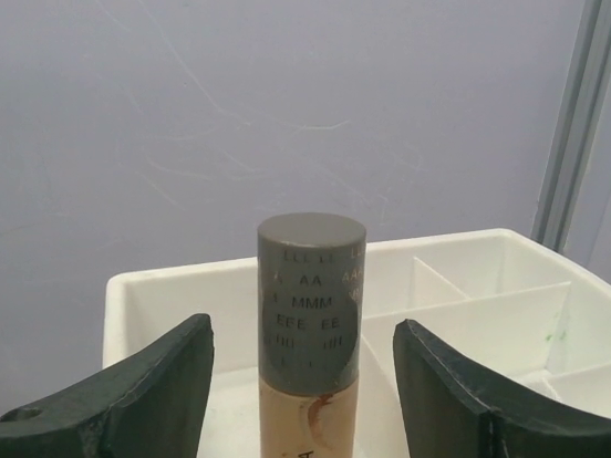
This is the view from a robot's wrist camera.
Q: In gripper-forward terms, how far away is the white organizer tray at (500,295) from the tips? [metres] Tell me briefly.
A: The white organizer tray: 0.058 meters.
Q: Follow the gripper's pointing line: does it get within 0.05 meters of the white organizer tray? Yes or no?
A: No
